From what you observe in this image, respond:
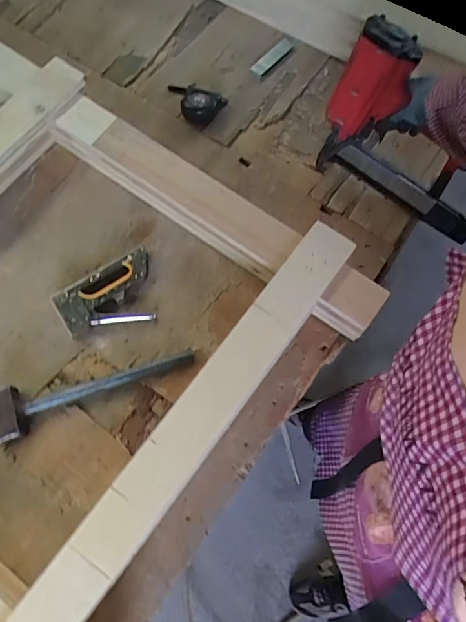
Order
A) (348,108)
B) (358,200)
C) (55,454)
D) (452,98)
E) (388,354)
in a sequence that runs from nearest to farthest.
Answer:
(452,98) → (55,454) → (348,108) → (358,200) → (388,354)

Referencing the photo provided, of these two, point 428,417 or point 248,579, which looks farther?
point 248,579

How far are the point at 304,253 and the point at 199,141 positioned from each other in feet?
1.16

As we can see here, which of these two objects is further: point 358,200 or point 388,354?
point 388,354

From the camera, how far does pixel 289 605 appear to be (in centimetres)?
115.4

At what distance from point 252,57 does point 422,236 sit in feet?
2.32

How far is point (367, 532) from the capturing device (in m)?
0.49

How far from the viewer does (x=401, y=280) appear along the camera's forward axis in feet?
4.63

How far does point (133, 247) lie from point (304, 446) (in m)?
0.79

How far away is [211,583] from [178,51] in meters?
1.28

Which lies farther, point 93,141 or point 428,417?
point 93,141

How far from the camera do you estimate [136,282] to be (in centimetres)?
75.9

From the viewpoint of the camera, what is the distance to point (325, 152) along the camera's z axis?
0.83 meters

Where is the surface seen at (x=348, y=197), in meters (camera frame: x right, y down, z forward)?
(0.213, -0.208, 0.845)

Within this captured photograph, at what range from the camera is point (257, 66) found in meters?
0.99

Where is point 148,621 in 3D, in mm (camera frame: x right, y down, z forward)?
(-116, 426, 607)

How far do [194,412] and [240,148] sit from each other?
52.5 centimetres

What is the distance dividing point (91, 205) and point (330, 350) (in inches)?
19.72

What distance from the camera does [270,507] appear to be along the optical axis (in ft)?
4.05

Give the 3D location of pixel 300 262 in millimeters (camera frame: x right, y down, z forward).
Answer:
(102, -72, 686)

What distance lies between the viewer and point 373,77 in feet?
2.32

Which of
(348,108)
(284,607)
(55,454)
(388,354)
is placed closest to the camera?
(55,454)

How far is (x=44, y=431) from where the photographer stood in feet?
2.25
